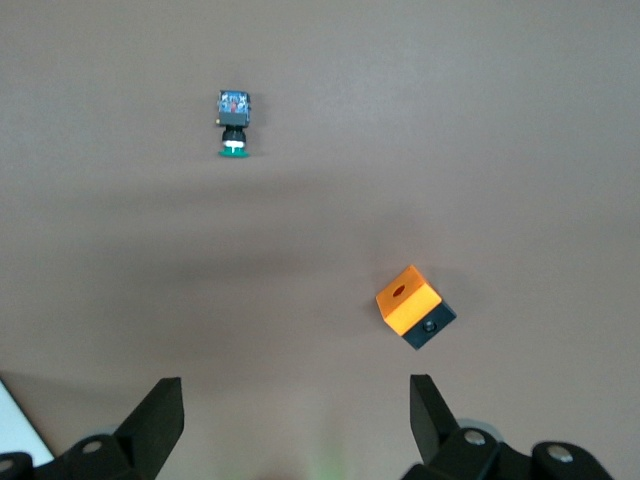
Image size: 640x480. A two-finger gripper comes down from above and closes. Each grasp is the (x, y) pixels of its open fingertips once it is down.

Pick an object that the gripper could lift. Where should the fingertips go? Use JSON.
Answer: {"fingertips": [[212, 122], [258, 127]]}

